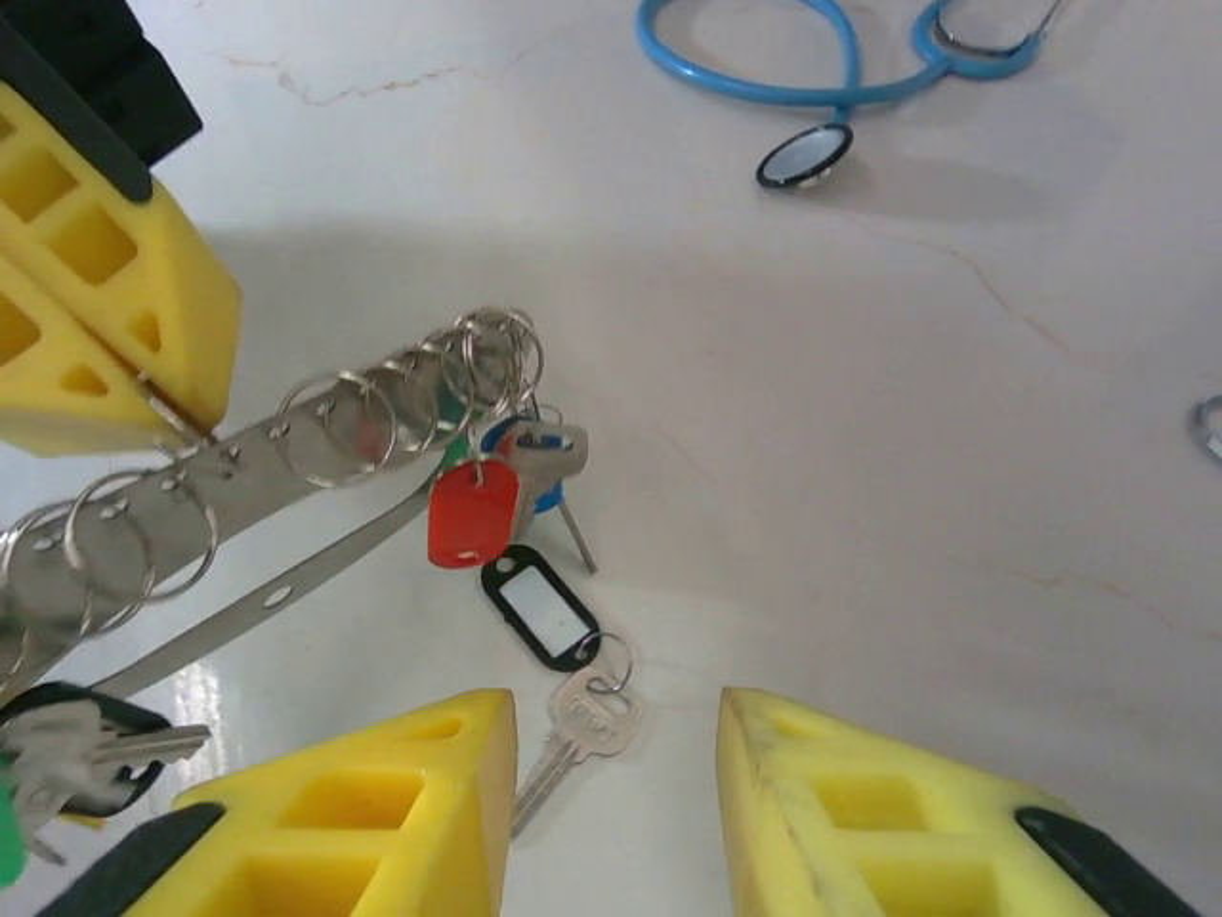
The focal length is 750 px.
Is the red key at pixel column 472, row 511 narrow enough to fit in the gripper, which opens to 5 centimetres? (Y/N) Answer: Y.
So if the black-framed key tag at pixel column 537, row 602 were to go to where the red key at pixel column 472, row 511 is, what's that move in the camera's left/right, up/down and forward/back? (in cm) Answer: Left by 1 centimetre; up by 3 centimetres; back by 6 centimetres.
